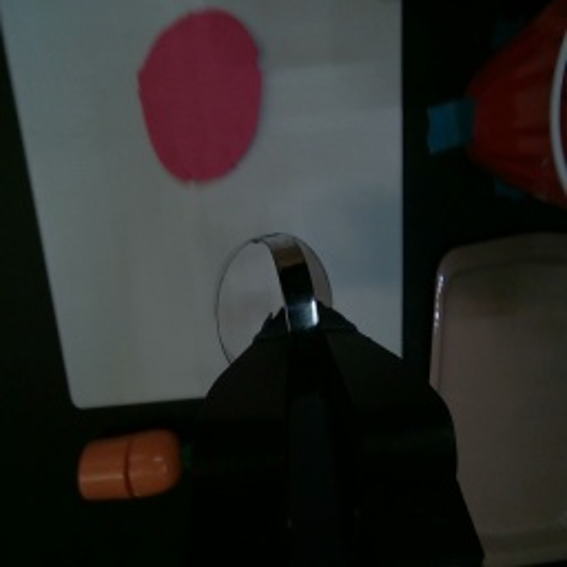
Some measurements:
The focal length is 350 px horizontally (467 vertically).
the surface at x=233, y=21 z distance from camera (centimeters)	21.1
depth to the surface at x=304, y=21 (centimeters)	21.1
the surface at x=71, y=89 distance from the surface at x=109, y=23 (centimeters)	3.9
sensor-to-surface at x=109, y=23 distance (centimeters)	21.2
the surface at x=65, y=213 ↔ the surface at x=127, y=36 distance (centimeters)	9.6
